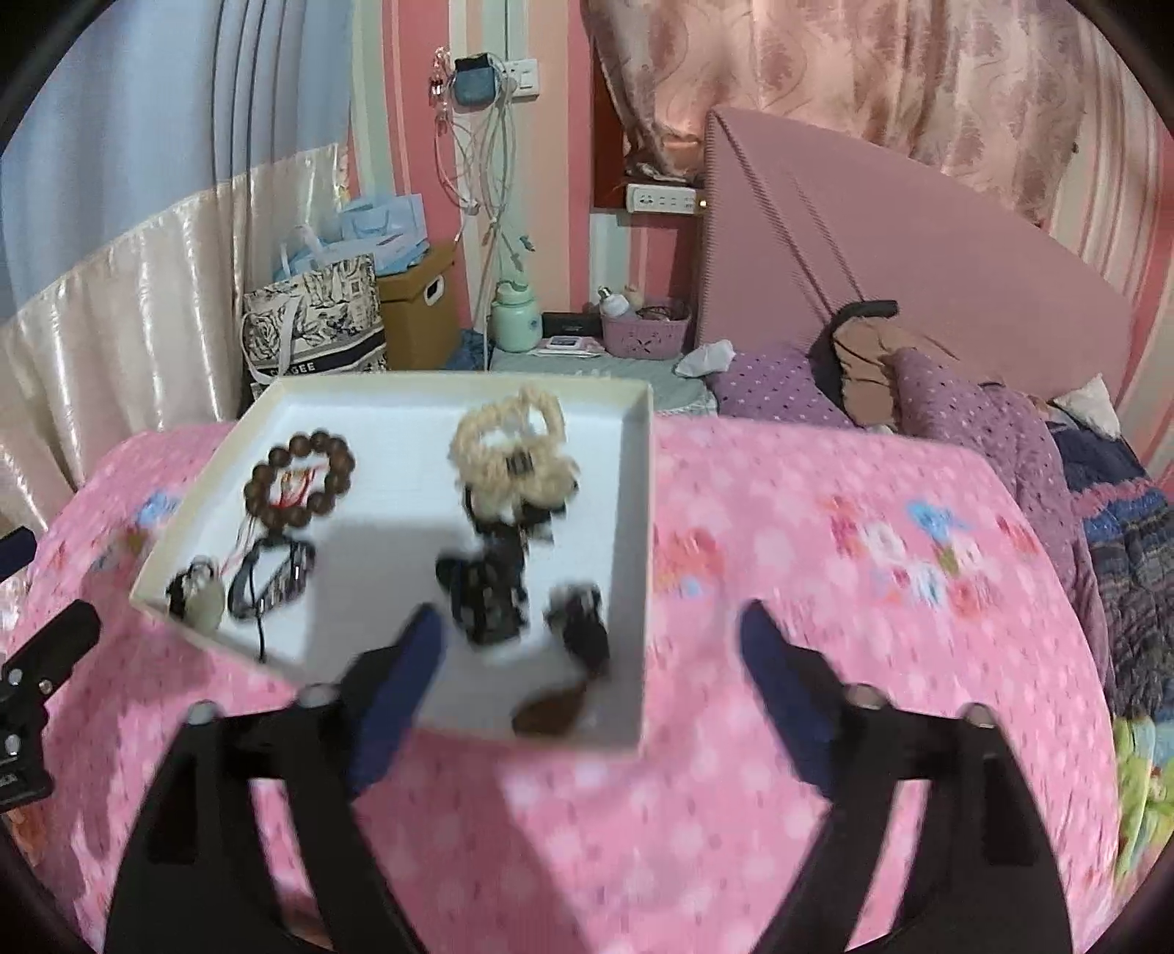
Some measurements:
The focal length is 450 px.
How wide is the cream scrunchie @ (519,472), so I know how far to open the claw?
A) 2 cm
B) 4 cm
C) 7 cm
C
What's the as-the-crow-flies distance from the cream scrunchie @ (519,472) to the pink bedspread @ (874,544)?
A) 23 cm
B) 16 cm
A
